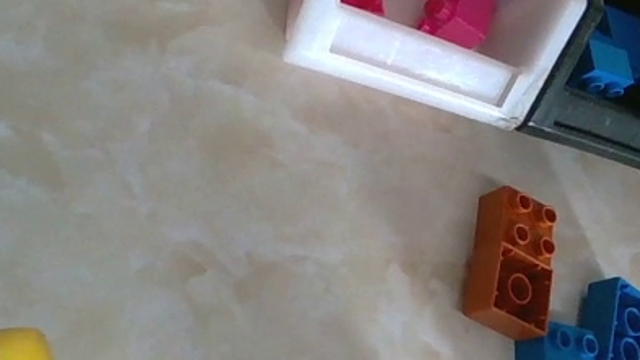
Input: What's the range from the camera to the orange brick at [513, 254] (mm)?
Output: The orange brick at [513, 254] sits about 282 mm away.
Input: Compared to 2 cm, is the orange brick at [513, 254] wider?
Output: yep
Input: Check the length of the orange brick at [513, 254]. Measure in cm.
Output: I'd put the orange brick at [513, 254] at 6.3 cm.
